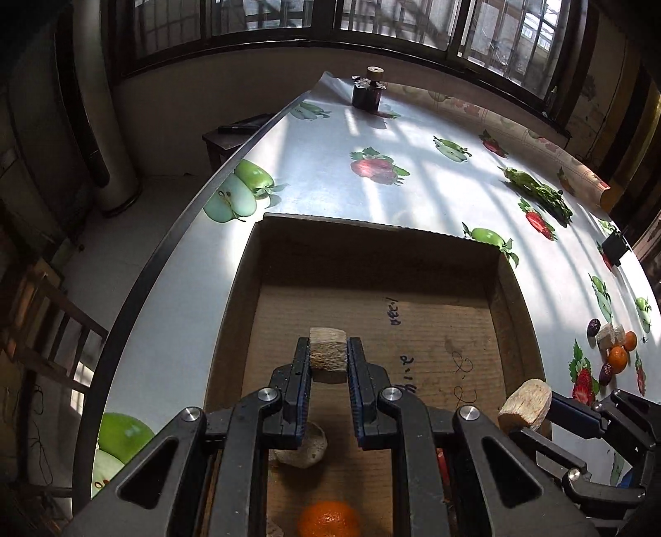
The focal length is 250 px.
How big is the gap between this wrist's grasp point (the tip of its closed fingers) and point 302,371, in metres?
0.041

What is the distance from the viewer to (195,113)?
3.423 ft

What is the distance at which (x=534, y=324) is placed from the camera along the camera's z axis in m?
0.184

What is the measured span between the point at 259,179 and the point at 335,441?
239mm

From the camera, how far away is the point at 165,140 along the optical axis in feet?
3.865

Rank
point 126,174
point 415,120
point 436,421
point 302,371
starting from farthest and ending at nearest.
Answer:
point 126,174 → point 415,120 → point 302,371 → point 436,421

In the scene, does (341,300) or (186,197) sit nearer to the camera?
(341,300)

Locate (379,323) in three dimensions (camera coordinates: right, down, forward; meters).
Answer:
(0.035, 0.031, 0.173)

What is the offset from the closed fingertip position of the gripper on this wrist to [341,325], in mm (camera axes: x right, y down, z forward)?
(9, -3, 39)

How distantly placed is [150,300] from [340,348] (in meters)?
0.129

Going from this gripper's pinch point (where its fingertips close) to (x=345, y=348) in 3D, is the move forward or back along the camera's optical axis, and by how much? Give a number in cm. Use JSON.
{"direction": "back", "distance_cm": 2.4}

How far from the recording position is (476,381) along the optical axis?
152 mm

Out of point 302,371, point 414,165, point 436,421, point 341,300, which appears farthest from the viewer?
point 414,165

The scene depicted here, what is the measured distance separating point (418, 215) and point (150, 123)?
5.572 ft

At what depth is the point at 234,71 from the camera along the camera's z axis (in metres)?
0.855

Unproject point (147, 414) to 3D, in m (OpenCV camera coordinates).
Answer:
(-0.113, 0.085, 0.111)

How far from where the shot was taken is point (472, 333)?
17.4 cm

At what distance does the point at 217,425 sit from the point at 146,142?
6.148 ft

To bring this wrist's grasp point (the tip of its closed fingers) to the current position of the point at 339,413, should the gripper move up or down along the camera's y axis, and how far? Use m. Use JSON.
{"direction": "down", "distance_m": 0.046}

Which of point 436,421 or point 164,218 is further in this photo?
point 164,218

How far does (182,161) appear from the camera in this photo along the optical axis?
4.366 feet

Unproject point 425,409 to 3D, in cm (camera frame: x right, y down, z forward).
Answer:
(3.1, 4.2, 6.9)

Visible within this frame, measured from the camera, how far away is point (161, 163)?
1335mm

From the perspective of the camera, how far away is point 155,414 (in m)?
0.114

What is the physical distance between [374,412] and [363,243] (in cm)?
13.3

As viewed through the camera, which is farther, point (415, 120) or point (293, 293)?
point (415, 120)

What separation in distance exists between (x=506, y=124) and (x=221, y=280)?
66.7 centimetres
